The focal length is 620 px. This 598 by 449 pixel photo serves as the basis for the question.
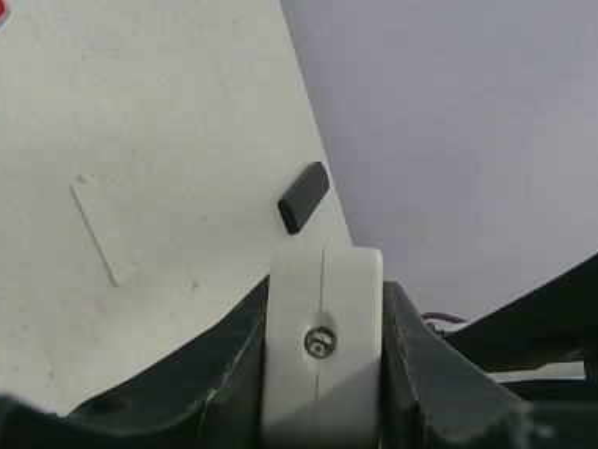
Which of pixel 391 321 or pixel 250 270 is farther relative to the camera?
pixel 250 270

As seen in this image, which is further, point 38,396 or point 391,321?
point 38,396

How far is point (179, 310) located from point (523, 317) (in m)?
0.285

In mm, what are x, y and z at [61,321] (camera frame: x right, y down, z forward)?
(-118, 48, 319)

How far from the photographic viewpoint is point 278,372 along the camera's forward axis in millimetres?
103

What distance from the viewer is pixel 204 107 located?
526 mm

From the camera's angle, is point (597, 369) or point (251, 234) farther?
point (251, 234)

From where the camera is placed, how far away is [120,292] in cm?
36.7

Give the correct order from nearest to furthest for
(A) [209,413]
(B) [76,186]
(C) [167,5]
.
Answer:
(A) [209,413]
(B) [76,186]
(C) [167,5]

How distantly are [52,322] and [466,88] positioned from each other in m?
0.629

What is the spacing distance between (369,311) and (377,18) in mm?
764

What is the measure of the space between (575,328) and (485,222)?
685mm

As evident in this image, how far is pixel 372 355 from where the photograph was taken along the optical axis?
4.05 inches

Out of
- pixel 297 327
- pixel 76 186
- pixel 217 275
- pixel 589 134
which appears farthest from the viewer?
pixel 589 134

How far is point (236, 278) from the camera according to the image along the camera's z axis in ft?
1.660

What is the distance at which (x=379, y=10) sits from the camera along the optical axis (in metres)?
0.804

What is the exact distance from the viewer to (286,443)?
10.1 cm

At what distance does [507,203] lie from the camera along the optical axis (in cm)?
80.8

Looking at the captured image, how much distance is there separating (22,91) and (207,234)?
181mm

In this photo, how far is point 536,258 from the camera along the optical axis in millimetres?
812

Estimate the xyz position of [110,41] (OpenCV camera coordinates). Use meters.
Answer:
(-0.124, -0.122, 0.420)

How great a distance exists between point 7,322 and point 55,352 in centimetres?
3.2

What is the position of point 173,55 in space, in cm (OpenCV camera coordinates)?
(-9.9, -13.4, 49.8)
